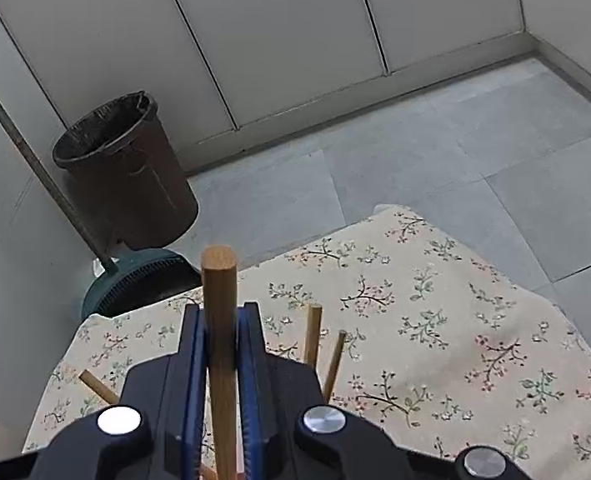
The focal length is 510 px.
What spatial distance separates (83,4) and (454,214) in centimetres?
91.1

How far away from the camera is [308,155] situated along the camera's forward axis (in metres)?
1.242

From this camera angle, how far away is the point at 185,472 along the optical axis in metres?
0.075

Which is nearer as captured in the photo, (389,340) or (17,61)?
(389,340)

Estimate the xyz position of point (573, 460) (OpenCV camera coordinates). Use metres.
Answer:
(0.222, 0.174, 0.333)

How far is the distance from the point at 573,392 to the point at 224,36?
1016 mm

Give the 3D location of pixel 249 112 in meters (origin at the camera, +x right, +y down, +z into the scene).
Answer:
(-0.111, -0.315, 1.246)

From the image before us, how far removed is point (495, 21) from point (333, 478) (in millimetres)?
1332

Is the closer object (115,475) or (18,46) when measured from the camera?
(115,475)

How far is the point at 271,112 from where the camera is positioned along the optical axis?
1.251 meters

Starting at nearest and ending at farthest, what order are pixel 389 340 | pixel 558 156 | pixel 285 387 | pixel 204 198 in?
pixel 285 387 → pixel 389 340 → pixel 558 156 → pixel 204 198

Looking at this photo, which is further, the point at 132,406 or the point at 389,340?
the point at 389,340

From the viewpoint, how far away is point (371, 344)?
18.88 inches

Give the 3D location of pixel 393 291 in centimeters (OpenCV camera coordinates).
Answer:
(10.1, 5.3, 51.7)

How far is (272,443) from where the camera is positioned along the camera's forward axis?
8.1cm

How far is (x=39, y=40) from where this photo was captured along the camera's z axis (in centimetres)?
102.9

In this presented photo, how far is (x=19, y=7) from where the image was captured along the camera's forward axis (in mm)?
967

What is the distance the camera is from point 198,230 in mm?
1169

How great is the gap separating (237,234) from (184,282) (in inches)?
7.56

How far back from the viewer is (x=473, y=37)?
3.883ft

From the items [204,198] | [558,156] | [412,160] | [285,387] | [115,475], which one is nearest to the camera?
[115,475]

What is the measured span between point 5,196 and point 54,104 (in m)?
0.377

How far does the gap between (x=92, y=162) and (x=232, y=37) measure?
1.426 ft
